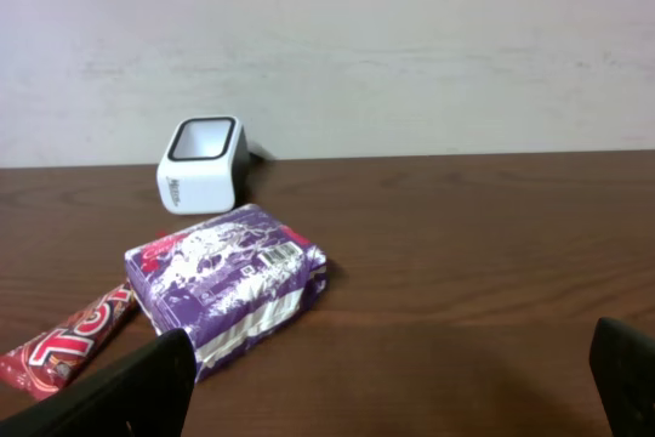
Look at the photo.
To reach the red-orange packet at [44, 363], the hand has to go left.
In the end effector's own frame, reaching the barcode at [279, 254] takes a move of 3.3 in to the left, 3.2 in down and 7.6 in forward.
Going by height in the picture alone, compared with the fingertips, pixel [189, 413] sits lower.
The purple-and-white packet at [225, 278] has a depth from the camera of 11.1 in.
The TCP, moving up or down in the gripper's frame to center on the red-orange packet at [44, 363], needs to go 5.2 in down.
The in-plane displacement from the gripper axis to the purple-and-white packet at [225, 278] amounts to 4.5 in to the left and 3.4 in down.
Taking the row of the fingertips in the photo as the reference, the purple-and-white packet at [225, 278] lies above it.
